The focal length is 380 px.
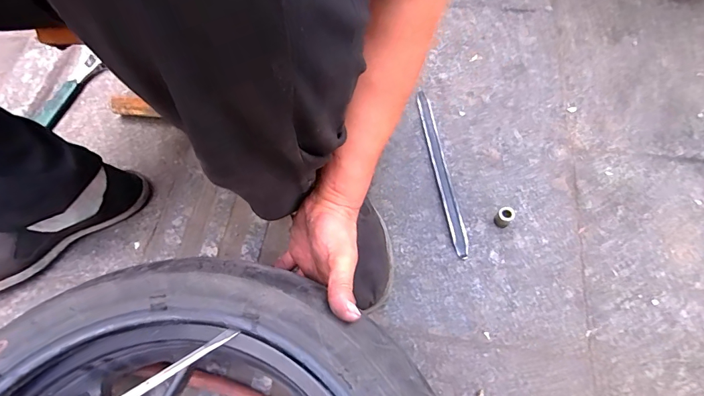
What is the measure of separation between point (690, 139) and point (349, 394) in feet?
2.10

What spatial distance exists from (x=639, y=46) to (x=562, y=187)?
34.5 cm

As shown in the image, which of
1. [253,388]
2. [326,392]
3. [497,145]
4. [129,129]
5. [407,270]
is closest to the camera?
[326,392]

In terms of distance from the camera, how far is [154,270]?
1.287 feet

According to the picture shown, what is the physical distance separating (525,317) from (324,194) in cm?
30.8

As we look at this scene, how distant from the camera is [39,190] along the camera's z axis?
1.526 ft

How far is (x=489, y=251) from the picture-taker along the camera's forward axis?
0.53 meters

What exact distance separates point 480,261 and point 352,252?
0.22 meters

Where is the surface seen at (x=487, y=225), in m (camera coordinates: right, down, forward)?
(0.193, 0.039, 0.545)

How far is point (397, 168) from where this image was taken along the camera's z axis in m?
0.59

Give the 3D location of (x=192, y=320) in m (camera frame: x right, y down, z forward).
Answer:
(-0.159, 0.122, 0.381)

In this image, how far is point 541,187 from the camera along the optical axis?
566 millimetres

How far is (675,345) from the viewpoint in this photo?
47.0 cm

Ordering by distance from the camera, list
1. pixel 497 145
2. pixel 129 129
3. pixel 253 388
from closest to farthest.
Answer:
pixel 253 388, pixel 497 145, pixel 129 129

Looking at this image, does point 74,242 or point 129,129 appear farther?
point 129,129

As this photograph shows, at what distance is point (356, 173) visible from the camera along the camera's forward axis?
1.303 ft

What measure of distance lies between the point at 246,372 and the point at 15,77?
2.381ft

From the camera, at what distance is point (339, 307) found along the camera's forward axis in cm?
35.9

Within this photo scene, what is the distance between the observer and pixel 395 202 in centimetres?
56.8

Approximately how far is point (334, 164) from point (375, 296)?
0.593 feet

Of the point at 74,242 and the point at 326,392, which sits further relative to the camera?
the point at 74,242

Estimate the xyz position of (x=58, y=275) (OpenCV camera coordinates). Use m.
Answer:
(-0.426, 0.113, 0.556)
